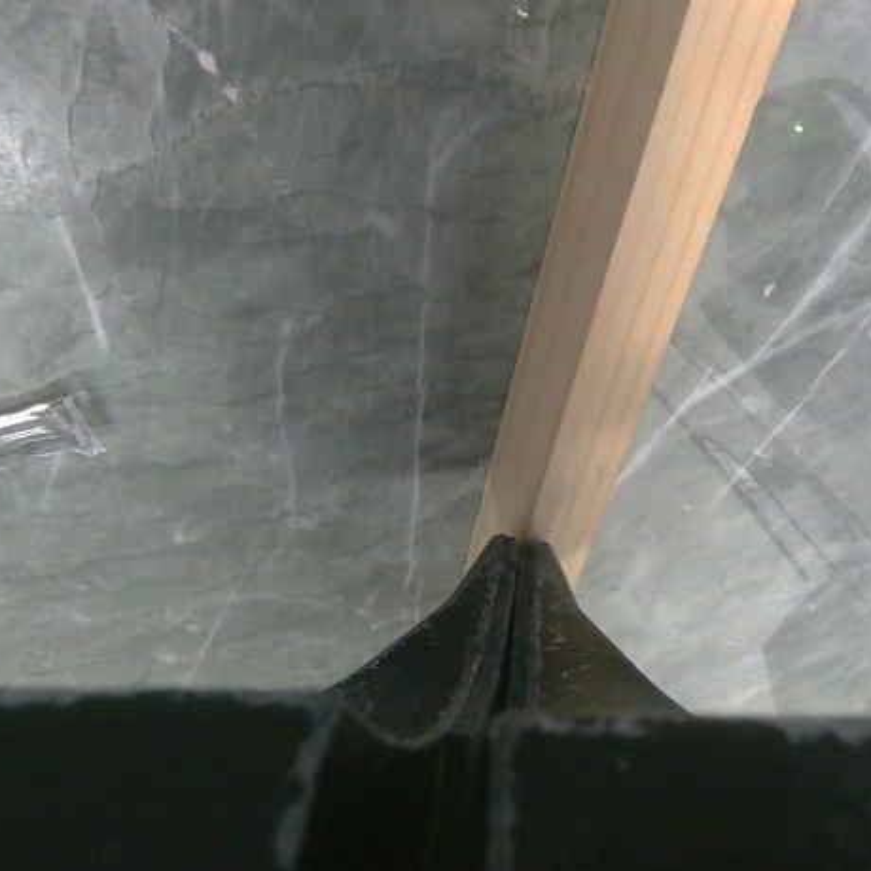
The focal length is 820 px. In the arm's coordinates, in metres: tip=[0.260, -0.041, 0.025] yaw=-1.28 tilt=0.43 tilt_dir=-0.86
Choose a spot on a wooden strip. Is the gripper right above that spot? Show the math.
Wooden strip: pixel (686, 52)
Spot straight below the gripper: (498, 502)
Gap right in the picture ≈ 0.024 m
Gap up in the picture ≈ 0.083 m
Picture right, in the arm's axes = (cos(yaw), sin(yaw)) = (cos(-1.28), sin(-1.28)) = (0.287, -0.958)
Picture up, in the arm's axes = (-sin(yaw), cos(yaw)) = (0.958, 0.287)
Move = gap right * picture right + gap up * picture up = 0.024 * (0.287, -0.958) + 0.083 * (0.958, 0.287) = (0.086, 0.001) m
Target = tip + move = (0.260, -0.041) + (0.086, 0.001) = (0.346, -0.040) m
Distance to move = sqrt(0.086^2 + 0.001^2) = 0.086 m
Lined up (within 0.02 m)? 0.086 >= 0.02, so no
